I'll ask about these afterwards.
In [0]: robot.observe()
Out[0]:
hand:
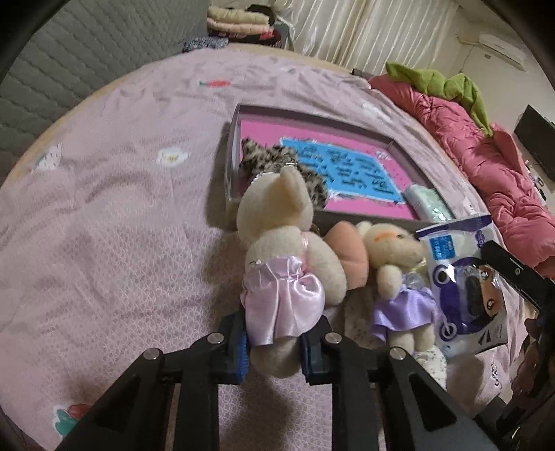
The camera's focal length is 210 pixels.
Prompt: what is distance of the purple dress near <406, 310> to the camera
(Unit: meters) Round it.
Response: ~0.11 m

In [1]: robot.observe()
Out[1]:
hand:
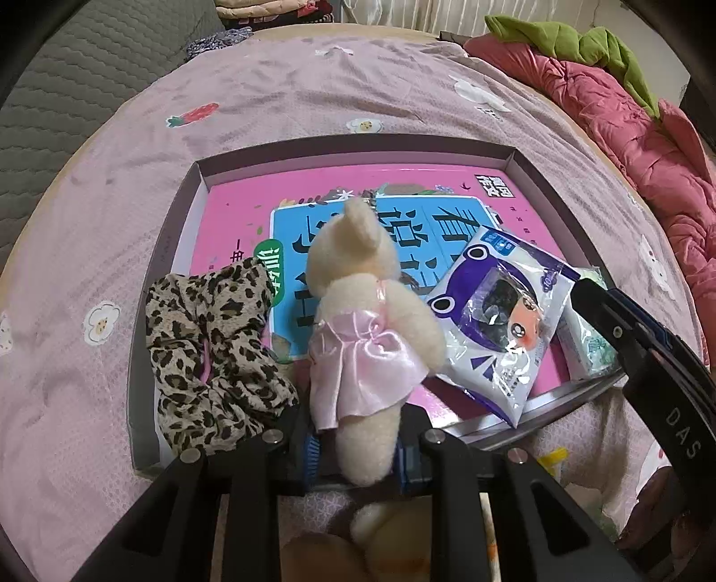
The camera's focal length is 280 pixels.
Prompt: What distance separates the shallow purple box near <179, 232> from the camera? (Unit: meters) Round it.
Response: ~0.16 m

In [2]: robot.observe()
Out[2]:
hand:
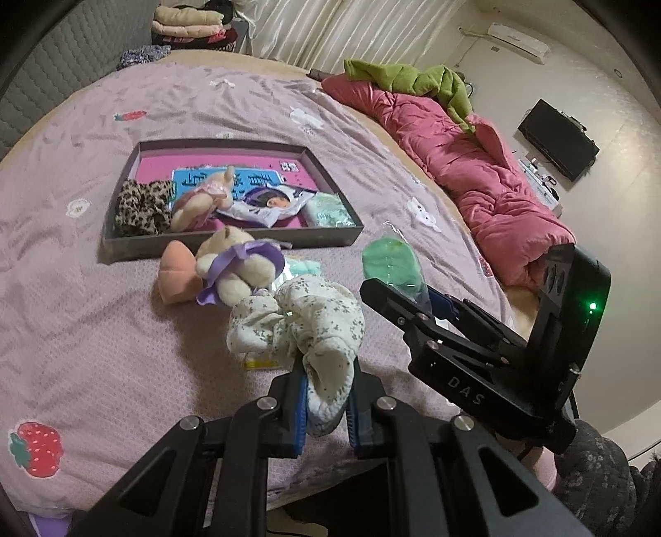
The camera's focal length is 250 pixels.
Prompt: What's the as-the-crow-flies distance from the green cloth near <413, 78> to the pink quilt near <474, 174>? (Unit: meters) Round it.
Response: ~0.58 m

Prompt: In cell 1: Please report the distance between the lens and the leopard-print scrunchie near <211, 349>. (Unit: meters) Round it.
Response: ~0.11 m

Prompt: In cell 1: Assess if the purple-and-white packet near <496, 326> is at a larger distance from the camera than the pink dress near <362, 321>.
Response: Yep

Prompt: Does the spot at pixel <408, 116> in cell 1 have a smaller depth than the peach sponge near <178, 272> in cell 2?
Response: Nope

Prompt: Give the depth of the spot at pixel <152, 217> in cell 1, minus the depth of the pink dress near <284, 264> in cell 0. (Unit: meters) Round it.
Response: 0.08 m

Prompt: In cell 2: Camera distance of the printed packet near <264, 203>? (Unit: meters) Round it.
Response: ~0.28 m

